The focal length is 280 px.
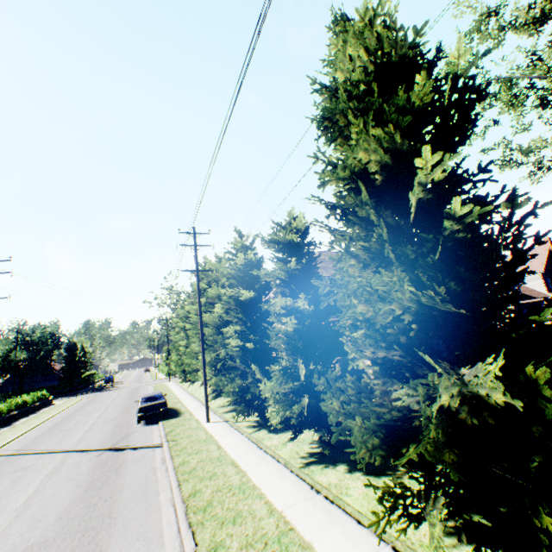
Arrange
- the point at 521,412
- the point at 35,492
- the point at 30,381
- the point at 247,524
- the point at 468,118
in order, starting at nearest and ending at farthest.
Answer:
the point at 521,412
the point at 468,118
the point at 247,524
the point at 35,492
the point at 30,381

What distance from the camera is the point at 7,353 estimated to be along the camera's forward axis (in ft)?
161

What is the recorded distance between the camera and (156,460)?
1120 centimetres

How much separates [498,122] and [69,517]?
2977 cm

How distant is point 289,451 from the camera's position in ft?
33.3

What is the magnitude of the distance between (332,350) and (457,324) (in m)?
5.42

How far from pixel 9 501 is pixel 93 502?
3.59 metres

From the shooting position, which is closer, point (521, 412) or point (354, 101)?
point (521, 412)

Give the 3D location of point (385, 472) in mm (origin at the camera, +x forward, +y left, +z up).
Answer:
(7754, -3065, -5513)

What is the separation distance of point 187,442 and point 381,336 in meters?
11.0

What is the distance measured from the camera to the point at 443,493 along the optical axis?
483 cm

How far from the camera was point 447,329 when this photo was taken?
5609 millimetres

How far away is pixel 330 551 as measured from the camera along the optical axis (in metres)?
5.06

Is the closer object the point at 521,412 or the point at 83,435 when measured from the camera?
the point at 521,412

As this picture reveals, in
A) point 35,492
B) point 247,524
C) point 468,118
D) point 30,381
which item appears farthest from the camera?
point 30,381

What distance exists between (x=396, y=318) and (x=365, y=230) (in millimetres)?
2081

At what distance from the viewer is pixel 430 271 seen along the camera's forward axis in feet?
16.3

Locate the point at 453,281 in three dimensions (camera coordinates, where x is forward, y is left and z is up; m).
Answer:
(4.75, -3.05, -0.10)

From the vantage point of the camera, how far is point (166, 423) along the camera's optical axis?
16609 millimetres

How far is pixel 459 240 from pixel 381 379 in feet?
12.9

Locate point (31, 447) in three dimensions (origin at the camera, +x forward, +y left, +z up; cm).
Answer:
(1602, 1419, -993)

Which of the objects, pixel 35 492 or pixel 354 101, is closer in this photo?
pixel 354 101

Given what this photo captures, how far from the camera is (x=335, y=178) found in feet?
20.9
